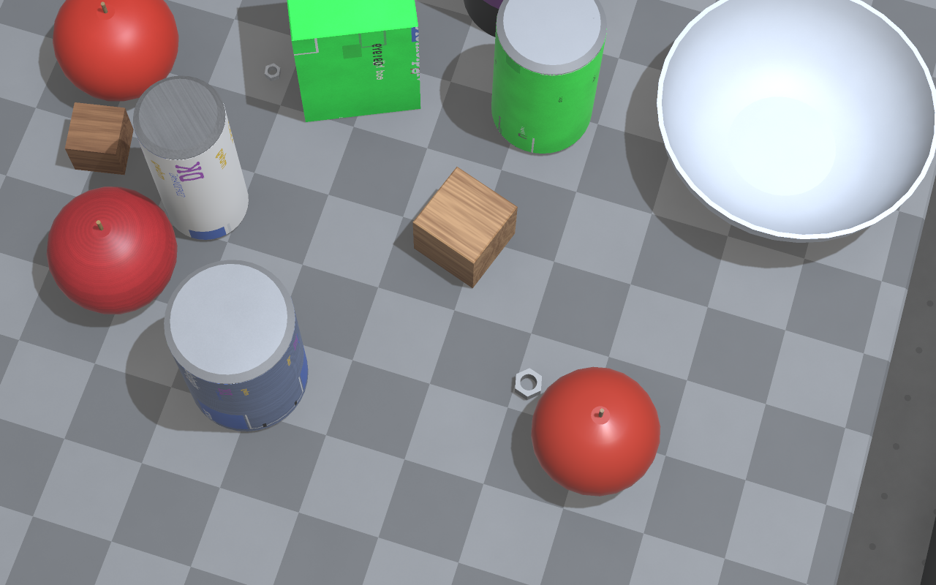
In camera coordinates, the box at (355, 56) has a depth of 42 inches.
The surface at (106, 534) sits 41 inches from the camera.
The estimated distance from the can at (238, 344) to the cube at (99, 138) is 8 inches.
As far as I can tell, the can at (238, 344) is 39 inches from the camera.
Seen from the camera, the bowl at (797, 115) lies at a depth of 45 inches.
The camera sees the cube at (99, 138) at a depth of 44 inches.
